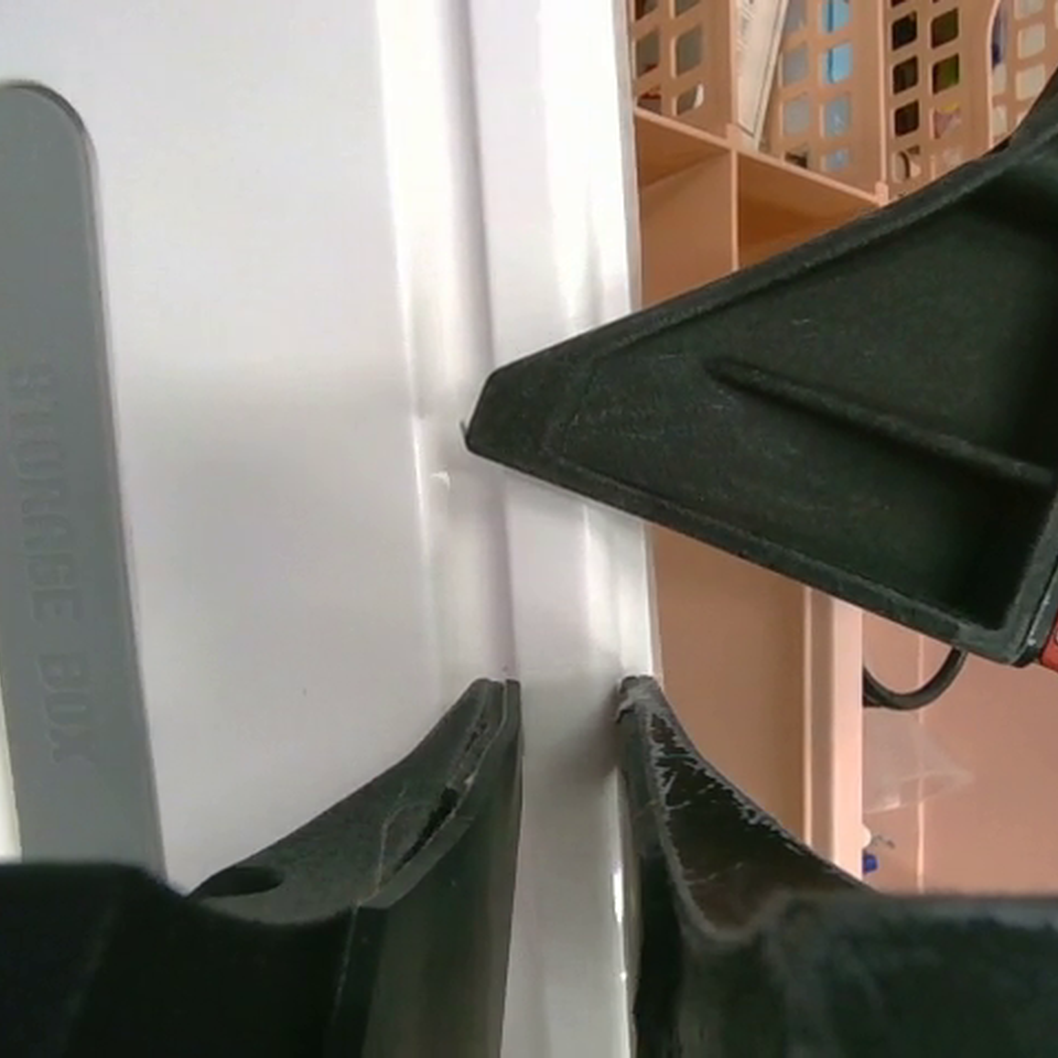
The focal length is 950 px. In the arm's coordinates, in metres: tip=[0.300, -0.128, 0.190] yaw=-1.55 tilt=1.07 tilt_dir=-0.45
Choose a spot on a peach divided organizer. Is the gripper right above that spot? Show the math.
Peach divided organizer: pixel (816, 100)
Spot straight below the gripper: (570, 698)
Error right in the image ≈ 0.197 m
Error up in the image ≈ 0.213 m
Image right, in the arm's axes = (cos(yaw), sin(yaw)) = (cos(-1.55), sin(-1.55)) = (0.021, -1.000)
Image up, in the arm's axes = (-sin(yaw), cos(yaw)) = (1.000, 0.021)
Move = error right × image right + error up × image up = 0.197 × (0.021, -1.000) + 0.213 × (1.000, 0.021) = (0.217, -0.193) m
Goal = tip + move = (0.300, -0.128) + (0.217, -0.193) = (0.517, -0.321) m
Distance to move = √(0.217² + (-0.193)²) = 0.290 m
Lined up (within 0.02 m)? 0.290 ≥ 0.02, so no
